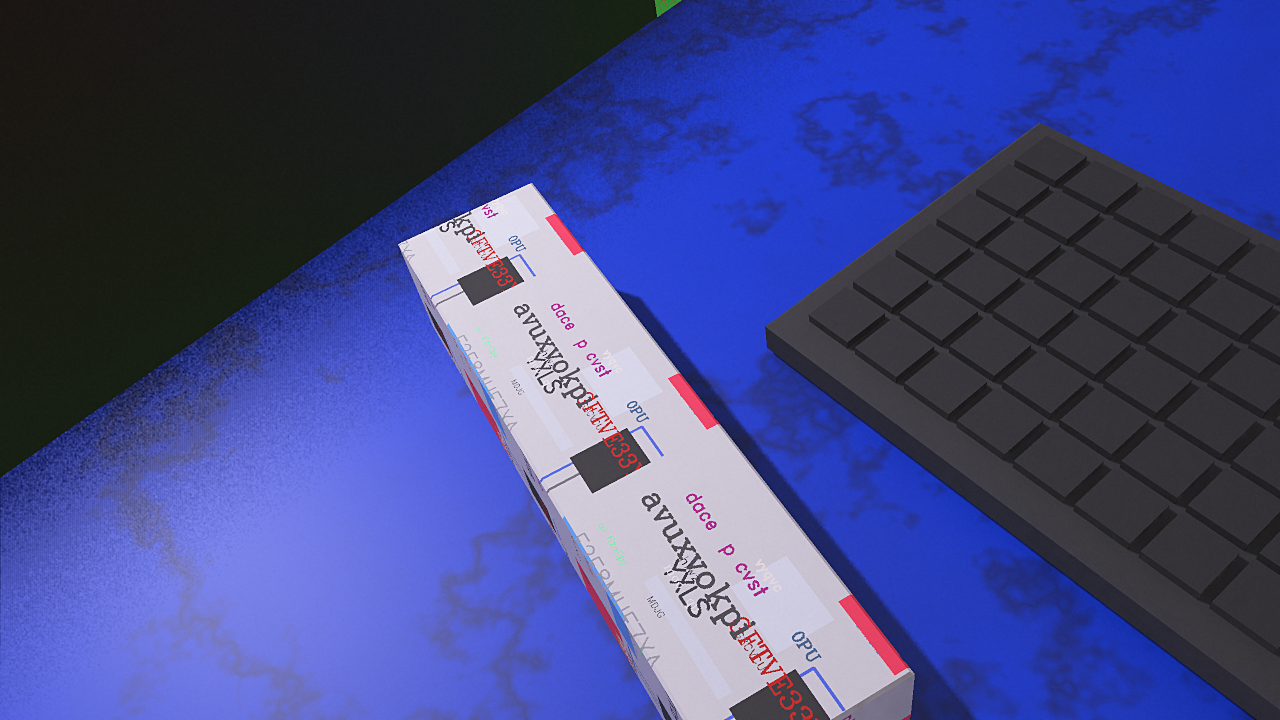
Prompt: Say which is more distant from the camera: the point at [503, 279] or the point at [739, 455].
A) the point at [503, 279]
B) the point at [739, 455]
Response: A) the point at [503, 279]

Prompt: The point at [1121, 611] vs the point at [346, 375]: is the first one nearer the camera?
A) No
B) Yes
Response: B) Yes

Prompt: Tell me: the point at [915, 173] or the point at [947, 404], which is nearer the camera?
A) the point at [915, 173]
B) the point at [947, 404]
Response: B) the point at [947, 404]

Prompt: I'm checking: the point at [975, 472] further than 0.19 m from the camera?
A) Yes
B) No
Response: A) Yes

